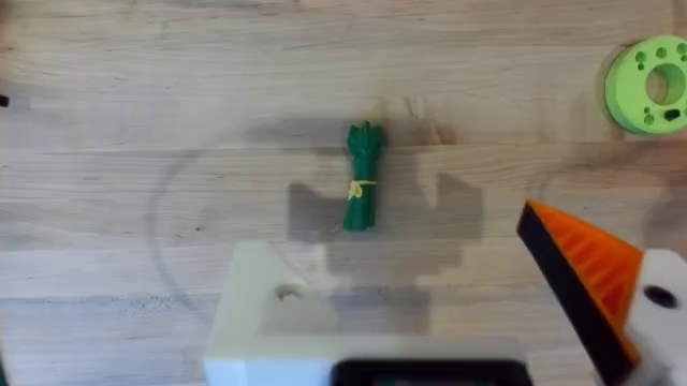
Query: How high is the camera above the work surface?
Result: 38 centimetres
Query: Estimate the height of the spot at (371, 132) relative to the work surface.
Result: 2 centimetres
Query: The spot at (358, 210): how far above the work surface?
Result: 2 centimetres
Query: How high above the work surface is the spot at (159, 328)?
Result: 0 centimetres
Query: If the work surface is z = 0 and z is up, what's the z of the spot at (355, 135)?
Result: 2 centimetres
